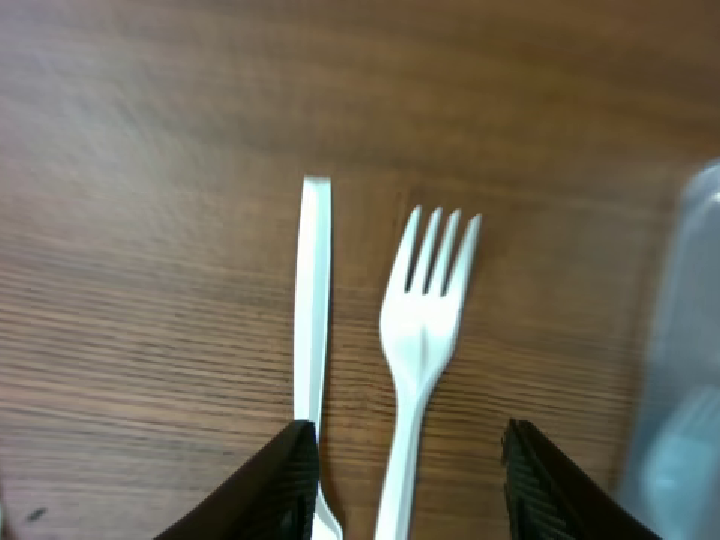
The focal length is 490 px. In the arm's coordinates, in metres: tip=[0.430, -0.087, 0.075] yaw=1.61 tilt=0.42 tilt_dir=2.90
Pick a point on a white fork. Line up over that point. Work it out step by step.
White fork: pixel (420, 305)
Spot straight below the gripper: (387, 355)
Error right in the picture: about 0.012 m
Error up in the picture: about 0.018 m
Picture right, in the arm's axes = (cos(yaw), sin(yaw)) = (cos(1.61), sin(1.61)) = (-0.039, 0.999)
Picture up, in the arm's axes = (-sin(yaw), cos(yaw)) = (-0.999, -0.039)
Move = error right * picture right + error up * picture up = 0.012 * (-0.039, 0.999) + 0.018 * (-0.999, -0.039) = (-0.018, 0.011) m
Goal = tip + move = (0.430, -0.087) + (-0.018, 0.011) = (0.412, -0.076) m
Distance to move = sqrt((-0.018)^2 + 0.011^2) = 0.021 m
Lined up before moving (within 0.02 m)? 0.021 >= 0.02, so no
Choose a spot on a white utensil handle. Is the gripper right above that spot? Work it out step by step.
White utensil handle: pixel (410, 407)
Spot straight below the gripper: (387, 355)
Error right in the picture: about 0.009 m
Error up in the picture: about -0.019 m
Picture right, in the arm's axes = (cos(yaw), sin(yaw)) = (cos(1.61), sin(1.61)) = (-0.039, 0.999)
Picture up, in the arm's axes = (-sin(yaw), cos(yaw)) = (-0.999, -0.039)
Move = error right * picture right + error up * picture up = 0.009 * (-0.039, 0.999) + (-0.019) * (-0.999, -0.039) = (0.019, 0.010) m
Goal = tip + move = (0.430, -0.087) + (0.019, 0.010) = (0.449, -0.077) m
Distance to move = sqrt(0.019^2 + 0.010^2) = 0.021 m
Lined up (within 0.02 m)? 0.021 >= 0.02, so no
